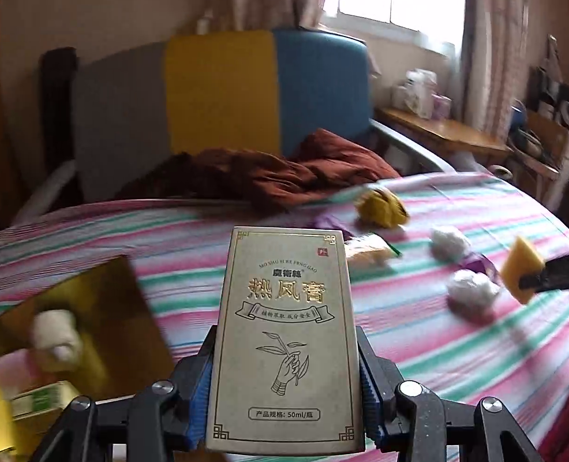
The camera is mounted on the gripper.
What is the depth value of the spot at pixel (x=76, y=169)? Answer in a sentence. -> The distance from the camera to the spot at pixel (x=76, y=169) is 0.838 m.
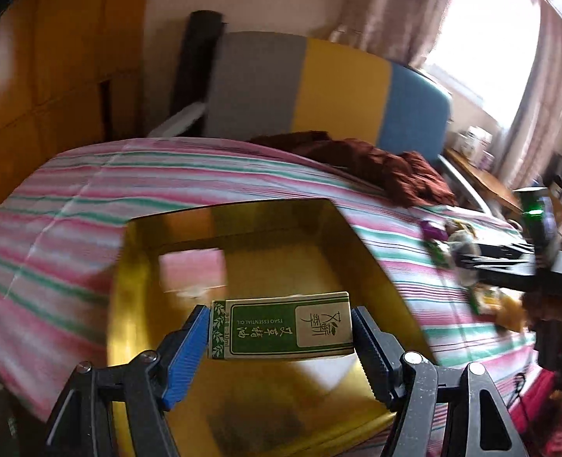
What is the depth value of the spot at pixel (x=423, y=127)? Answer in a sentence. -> The distance from the camera to the spot at pixel (x=423, y=127) is 0.910 m.
